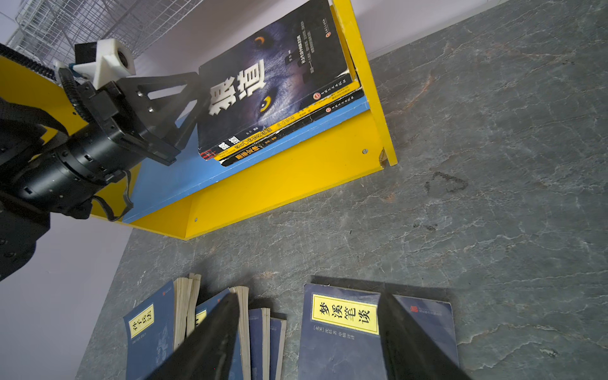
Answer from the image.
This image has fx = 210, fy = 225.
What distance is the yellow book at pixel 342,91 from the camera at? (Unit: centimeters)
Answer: 23 centimetres.
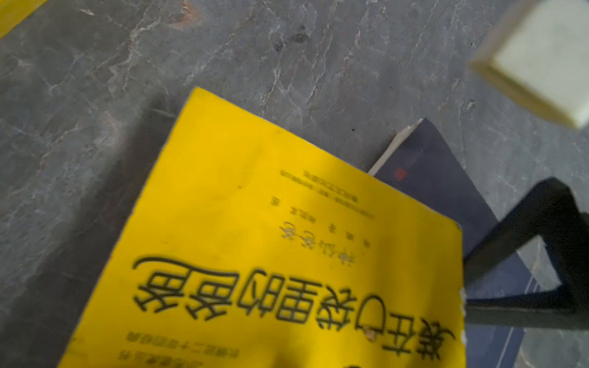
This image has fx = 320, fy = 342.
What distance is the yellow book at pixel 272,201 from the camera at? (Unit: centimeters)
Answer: 13 centimetres.
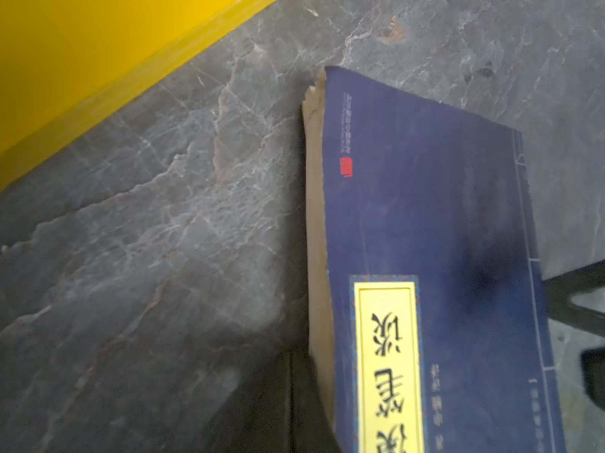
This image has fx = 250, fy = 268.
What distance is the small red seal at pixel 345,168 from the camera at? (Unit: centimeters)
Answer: 10 centimetres.
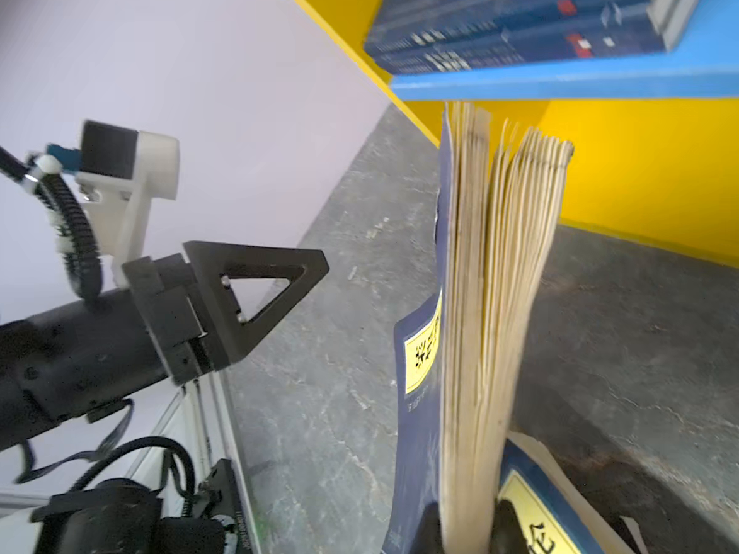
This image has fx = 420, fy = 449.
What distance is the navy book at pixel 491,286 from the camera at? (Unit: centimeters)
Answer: 9 centimetres.
